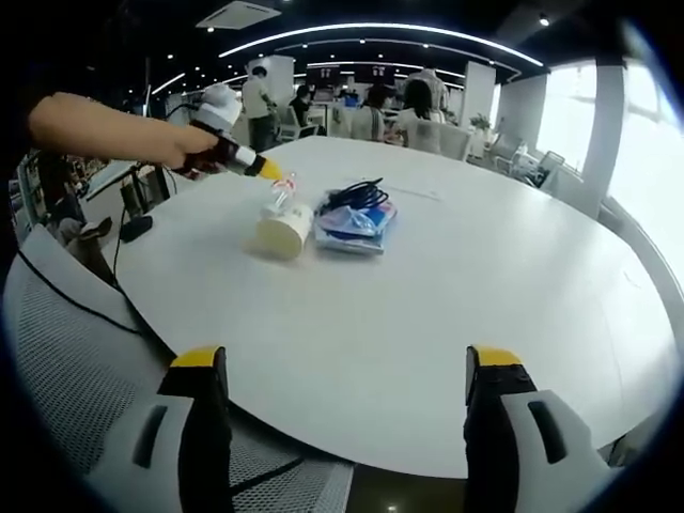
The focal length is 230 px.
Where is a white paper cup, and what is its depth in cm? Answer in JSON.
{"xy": [281, 234], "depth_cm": 31.2}
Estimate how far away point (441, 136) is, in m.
1.273
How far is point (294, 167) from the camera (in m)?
0.686
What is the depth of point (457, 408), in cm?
16.1
